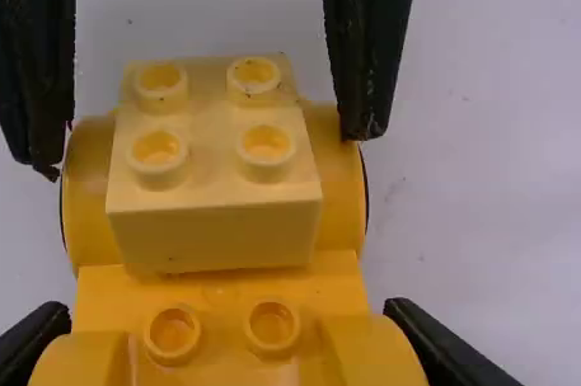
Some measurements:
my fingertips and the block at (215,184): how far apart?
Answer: 1.3 inches
